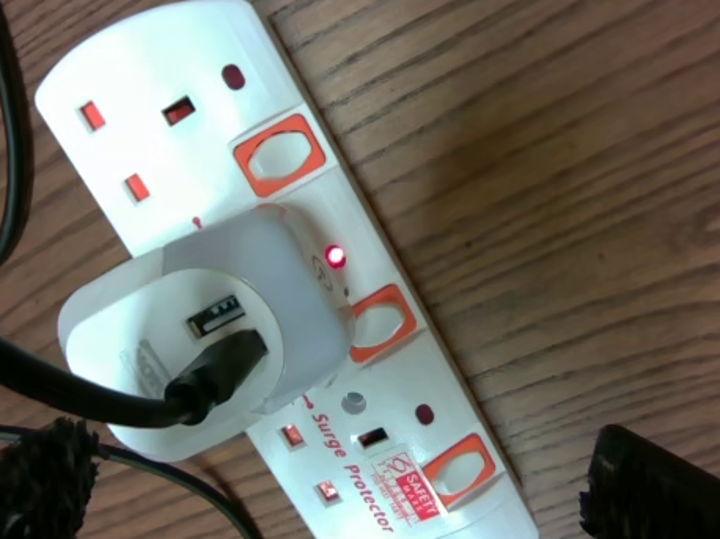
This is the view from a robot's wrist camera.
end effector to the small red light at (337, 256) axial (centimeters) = 5.9
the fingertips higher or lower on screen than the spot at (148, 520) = higher
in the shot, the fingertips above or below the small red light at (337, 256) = below
